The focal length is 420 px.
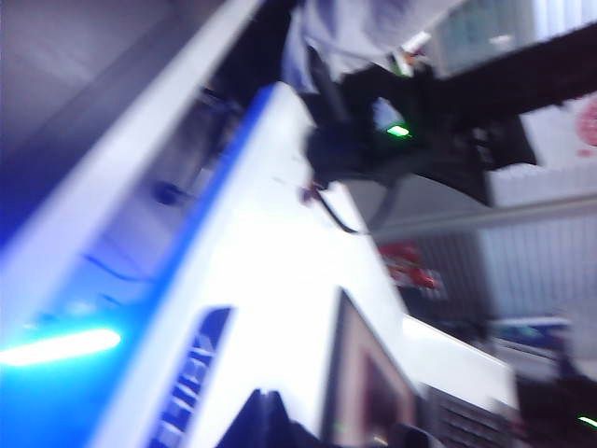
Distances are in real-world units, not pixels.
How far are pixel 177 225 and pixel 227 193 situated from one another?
1.013 meters

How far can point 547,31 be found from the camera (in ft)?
5.412

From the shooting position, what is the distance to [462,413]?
579 mm

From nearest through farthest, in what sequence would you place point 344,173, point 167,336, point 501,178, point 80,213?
point 80,213 → point 167,336 → point 344,173 → point 501,178

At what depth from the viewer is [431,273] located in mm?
2686

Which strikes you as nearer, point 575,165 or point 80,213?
point 80,213

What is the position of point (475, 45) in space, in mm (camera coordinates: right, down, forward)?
(707, -754, 1785)

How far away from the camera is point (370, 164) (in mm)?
384

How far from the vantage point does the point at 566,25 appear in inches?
63.56

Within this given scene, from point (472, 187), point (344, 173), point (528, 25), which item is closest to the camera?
point (344, 173)

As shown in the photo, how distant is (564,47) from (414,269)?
2.471m

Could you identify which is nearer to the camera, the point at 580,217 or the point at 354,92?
the point at 354,92

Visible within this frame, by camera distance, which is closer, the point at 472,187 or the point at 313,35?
the point at 313,35

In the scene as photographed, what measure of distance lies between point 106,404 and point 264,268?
0.149 metres

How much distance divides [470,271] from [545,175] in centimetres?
76.0

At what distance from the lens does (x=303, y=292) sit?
371mm

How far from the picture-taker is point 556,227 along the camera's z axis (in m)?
2.219

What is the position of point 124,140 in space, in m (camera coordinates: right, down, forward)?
(-0.093, -0.044, 0.218)

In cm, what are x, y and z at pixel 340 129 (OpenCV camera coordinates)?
(3.3, -9.5, 41.9)

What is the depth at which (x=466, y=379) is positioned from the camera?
635mm

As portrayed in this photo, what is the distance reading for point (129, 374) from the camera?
21.1 cm

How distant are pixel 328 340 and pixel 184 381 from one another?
18.7 cm

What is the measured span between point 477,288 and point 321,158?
8.266ft
